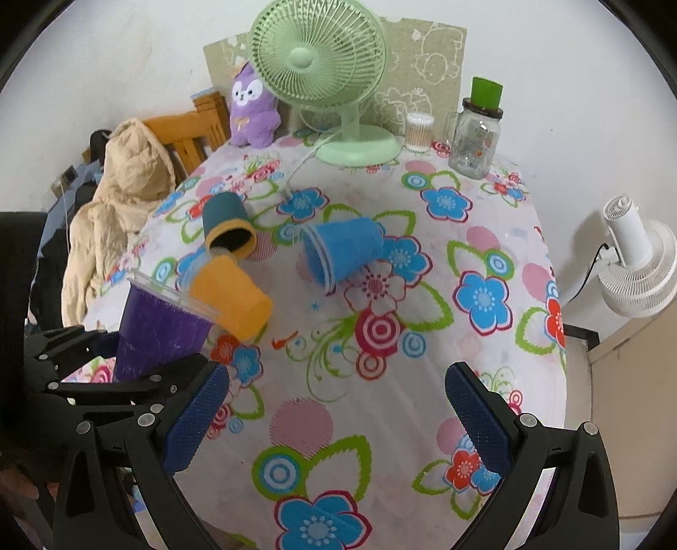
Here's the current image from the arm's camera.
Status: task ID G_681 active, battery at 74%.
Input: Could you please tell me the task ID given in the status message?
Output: The task ID is G_681.
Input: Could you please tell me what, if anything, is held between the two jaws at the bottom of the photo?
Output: Nothing
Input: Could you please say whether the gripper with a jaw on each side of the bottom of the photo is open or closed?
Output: The gripper is open.
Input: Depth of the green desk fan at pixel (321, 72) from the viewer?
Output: 0.260 m or so.
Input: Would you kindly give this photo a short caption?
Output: Colorful cups on a floral tablecloth
